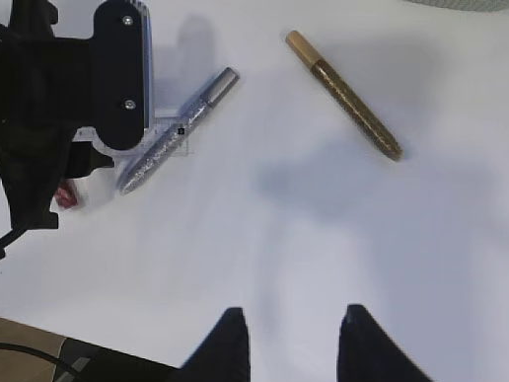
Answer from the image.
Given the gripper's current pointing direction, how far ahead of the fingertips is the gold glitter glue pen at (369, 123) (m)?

0.261 metres

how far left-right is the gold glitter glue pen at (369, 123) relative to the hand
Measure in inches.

2.5 inches to the right

